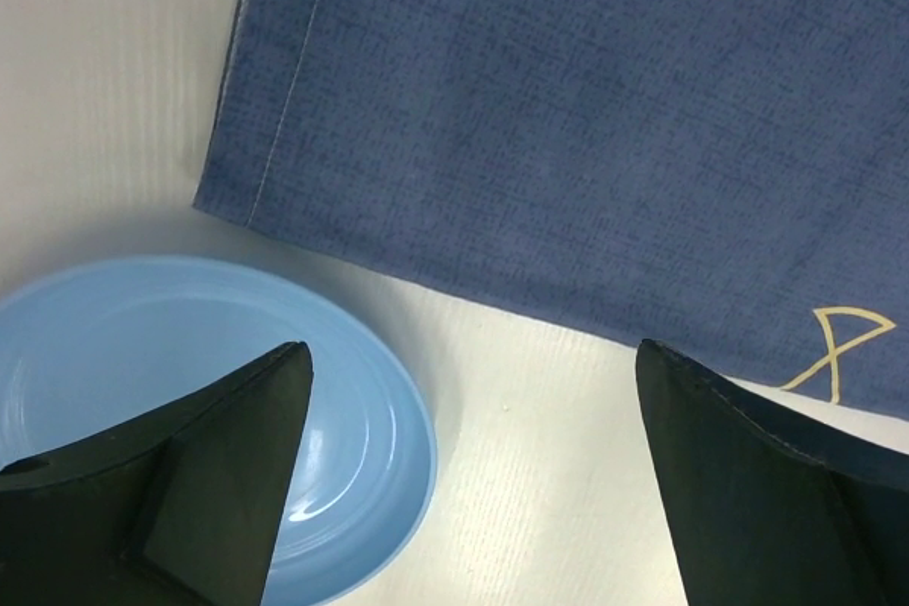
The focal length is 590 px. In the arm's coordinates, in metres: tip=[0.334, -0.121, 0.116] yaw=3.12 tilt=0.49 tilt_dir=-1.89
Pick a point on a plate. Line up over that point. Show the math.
Plate: at (97, 345)
Where the gripper would land: (436, 232)
Offset right in the image: about -0.141 m
Offset up in the image: about -0.043 m
Image right, in the arm's axes = (cos(yaw), sin(yaw)) = (cos(3.12), sin(3.12)) = (-1.000, 0.022)
Image up, in the arm's axes = (-sin(yaw), cos(yaw)) = (-0.022, -1.000)
Move = offset right * image right + offset up * image up = -0.141 * (-1.000, 0.022) + (-0.043) * (-0.022, -1.000) = (0.142, 0.040) m
Target = tip + move = (0.334, -0.121) + (0.142, 0.040) = (0.476, -0.081) m
Distance to move = sqrt(0.142^2 + 0.040^2) = 0.148 m
Already lined up (within 0.02 m)? 0.148 >= 0.02, so no
